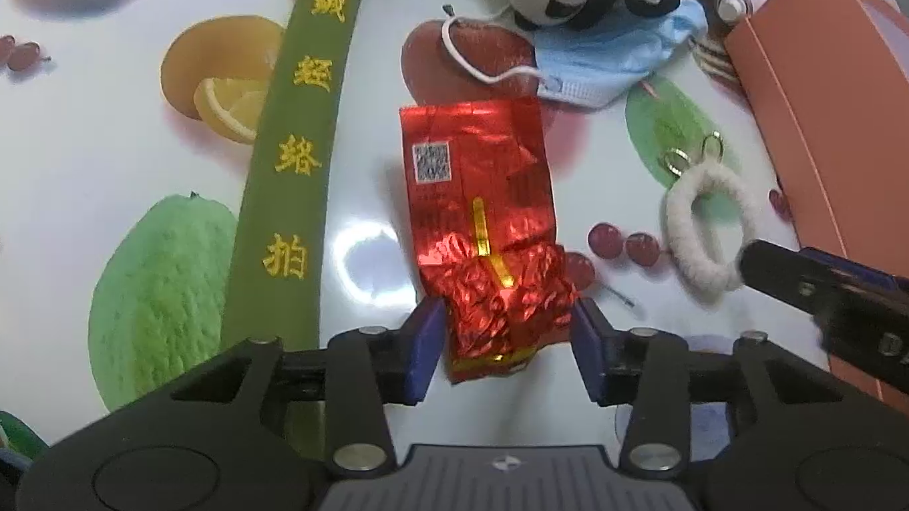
Question: On the image's horizontal axis, does the long green fabric paddle fall left or right of the blue face mask?
Answer: left

Question: hey, in this photo is the red foil packet on the left or right side of the long green fabric paddle?
Answer: right

Question: Considering only the image's vertical axis, to reach the long green fabric paddle, which way does the red foil packet need to move?
Answer: up

Question: When the blue face mask is moved to the red foil packet, is the motion up or down in the image?
Answer: down

Question: From what you can see, is the red foil packet too wide to fit between fingers opened to 10 cm?
Answer: no

Question: Measured from the camera, is the blue face mask closer or farther than the red foil packet?
Answer: farther

Question: Seen from the camera, does the long green fabric paddle have to move closer or farther to get over to the blue face mask?
Answer: farther

